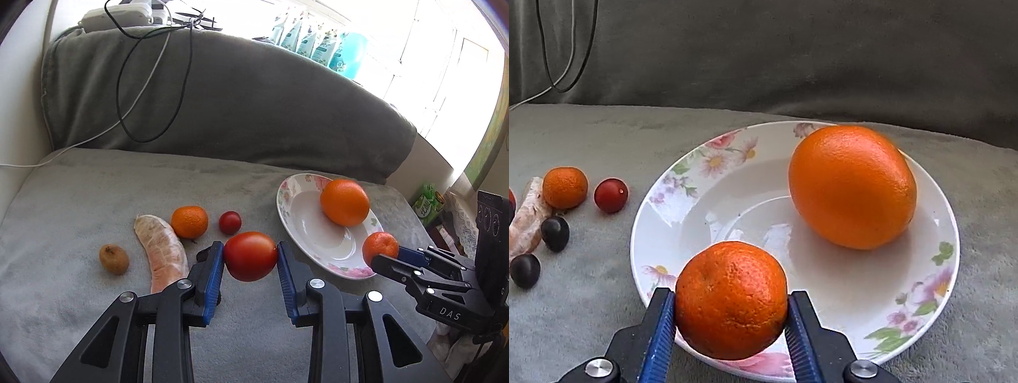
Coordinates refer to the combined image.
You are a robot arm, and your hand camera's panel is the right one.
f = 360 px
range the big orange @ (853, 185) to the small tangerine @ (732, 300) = 9.5 centimetres
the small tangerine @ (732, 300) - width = 3.5 centimetres
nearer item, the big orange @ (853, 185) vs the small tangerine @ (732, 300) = The small tangerine
